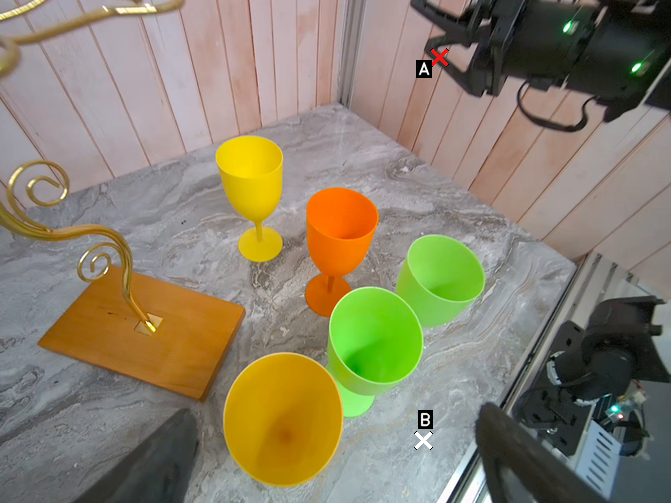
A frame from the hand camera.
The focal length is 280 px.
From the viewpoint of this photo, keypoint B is 345 mm away.
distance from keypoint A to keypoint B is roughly 429 mm
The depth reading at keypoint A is 333 mm.
